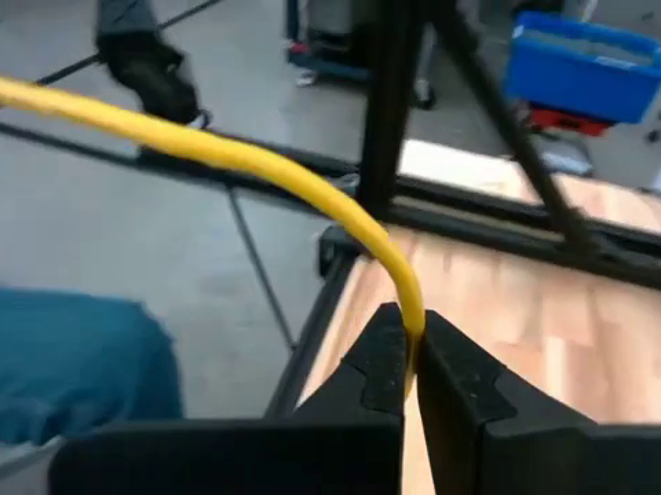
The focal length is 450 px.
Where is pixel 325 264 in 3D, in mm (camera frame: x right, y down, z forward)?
(-4, 18, 465)

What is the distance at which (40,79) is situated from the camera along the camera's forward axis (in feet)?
7.698

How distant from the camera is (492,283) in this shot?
42.8 centimetres

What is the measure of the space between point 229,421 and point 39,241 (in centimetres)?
176.2

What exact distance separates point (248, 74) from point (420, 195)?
226.2 cm

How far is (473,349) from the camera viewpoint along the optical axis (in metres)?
0.079

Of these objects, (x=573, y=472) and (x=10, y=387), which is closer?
(x=573, y=472)

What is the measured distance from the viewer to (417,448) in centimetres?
31.2

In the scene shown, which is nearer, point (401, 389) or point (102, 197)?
point (401, 389)

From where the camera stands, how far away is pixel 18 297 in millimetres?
508

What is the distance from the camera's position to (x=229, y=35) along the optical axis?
9.612 ft

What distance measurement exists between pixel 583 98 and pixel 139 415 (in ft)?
5.903

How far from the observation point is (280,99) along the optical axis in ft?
7.587

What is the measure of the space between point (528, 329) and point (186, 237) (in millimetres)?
1362

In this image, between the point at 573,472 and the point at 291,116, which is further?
the point at 291,116

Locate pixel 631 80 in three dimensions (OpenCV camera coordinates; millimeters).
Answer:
(1092, -609, 1527)

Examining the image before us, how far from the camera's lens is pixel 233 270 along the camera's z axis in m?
1.466

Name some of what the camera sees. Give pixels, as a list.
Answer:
- yellow cord (405, 305)
